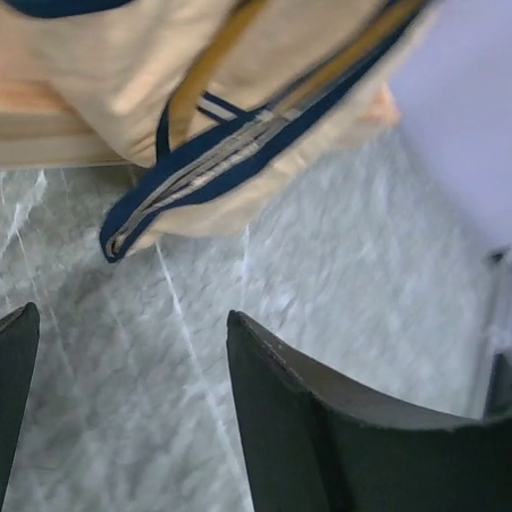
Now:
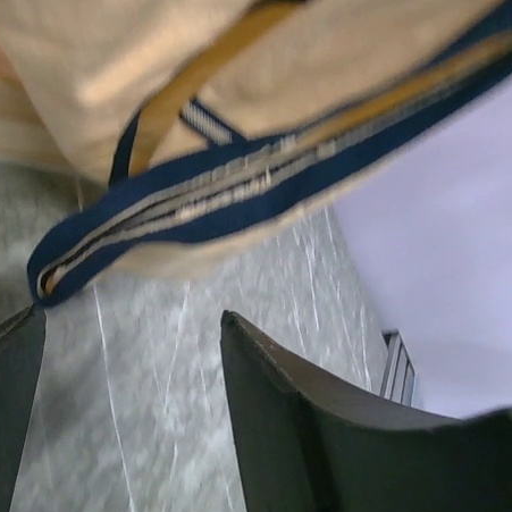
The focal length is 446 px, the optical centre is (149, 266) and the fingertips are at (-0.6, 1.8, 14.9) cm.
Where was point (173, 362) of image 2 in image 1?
[242, 307]
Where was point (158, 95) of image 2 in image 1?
[177, 92]
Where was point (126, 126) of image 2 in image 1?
[159, 120]
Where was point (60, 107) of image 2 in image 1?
[103, 120]
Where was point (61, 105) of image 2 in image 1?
[104, 118]
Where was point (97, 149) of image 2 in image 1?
[139, 142]
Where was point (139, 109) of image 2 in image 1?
[165, 105]
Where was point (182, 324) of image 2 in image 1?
[245, 273]
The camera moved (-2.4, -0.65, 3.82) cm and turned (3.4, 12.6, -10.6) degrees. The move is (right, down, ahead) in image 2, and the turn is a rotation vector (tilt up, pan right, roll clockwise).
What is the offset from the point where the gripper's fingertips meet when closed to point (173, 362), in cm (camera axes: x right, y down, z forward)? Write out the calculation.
Same point in image 1: (242, 307)
Lens distortion: small
Corrected for the turn = (242, 307) rotated by (-3.4, -12.6, 10.6) degrees = (132, 340)
Disparity in x = 132 - 173 = -41 px
Pixels from centre = 132 - 149 = -17 px
Depth = (focal length * move right - pixels from centre * move ahead) / disparity = (446 * (-2.4) - (-17) * 3.82) / (-41) = (-1070.4 - (-64.94)) / (-41) = -1005.46 / (-41) = 24.5 cm
Right of the camera = (x - centre x) * depth / focal length = (173 - 149) * 24.5 / 446 = 1.3 cm
Down from the camera = (y - centre y) * depth / focal length = (362 - 266) * 24.5 / 446 = 5.3 cm
From the fingertips = (right, down, depth) - fingertips = (1.3, 5.3, 24.5) - (-0.6, 1.8, 14.9) = (1.9, 3.5, 9.6) cm
Between the fingers? no
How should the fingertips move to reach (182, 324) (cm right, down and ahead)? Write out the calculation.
Same point in image 1: (245, 273)
Lens distortion: small
Corrected for the turn = (245, 273) rotated by (-3.4, -12.6, 10.6) degrees = (141, 307)
Disparity in x = 141 - 182 = -41 px
Pixels from centre = 141 - 149 = -8 px
Depth = (focal length * move right - pixels from centre * move ahead) / disparity = (446 * (-2.4) - (-8) * 3.82) / (-41) = (-1070.4 - (-30.56)) / (-41) = -1039.84 / (-41) = 25.4 cm
Right of the camera = (x - centre x) * depth / focal length = (182 - 149) * 25.4 / 446 = 1.9 cm
Down from the camera = (y - centre y) * depth / focal length = (324 - 266) * 25.4 / 446 = 3.3 cm
From the fingertips = (right, down, depth) - fingertips = (1.9, 3.3, 25.4) - (-0.6, 1.8, 14.9) = (2.5, 1.5, 10.5) cm
Between the fingers? no
